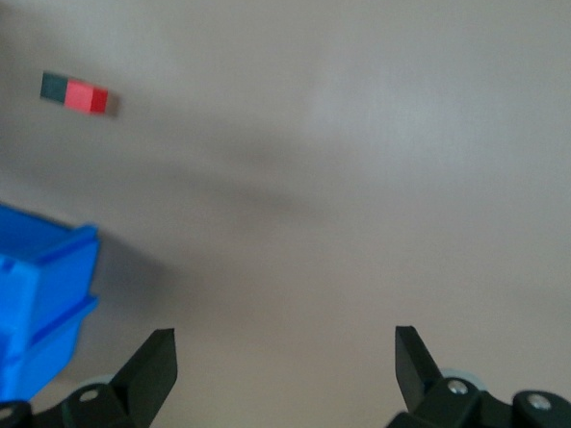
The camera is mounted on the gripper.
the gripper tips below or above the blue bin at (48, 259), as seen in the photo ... Below.
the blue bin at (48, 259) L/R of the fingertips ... Left.
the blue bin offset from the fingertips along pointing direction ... 29 cm.
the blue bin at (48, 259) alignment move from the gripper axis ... Left by 31 cm, then down by 5 cm.
